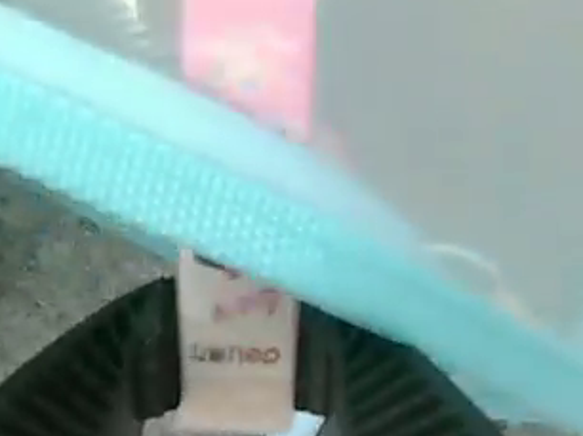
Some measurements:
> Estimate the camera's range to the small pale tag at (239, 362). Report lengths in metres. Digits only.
0.125
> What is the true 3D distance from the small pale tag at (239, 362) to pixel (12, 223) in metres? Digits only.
0.109
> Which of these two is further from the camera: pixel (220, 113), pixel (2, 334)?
pixel (2, 334)
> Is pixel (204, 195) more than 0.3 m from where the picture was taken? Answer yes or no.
No
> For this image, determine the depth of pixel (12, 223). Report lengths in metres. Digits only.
0.212
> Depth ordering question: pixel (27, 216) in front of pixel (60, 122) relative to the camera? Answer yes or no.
No
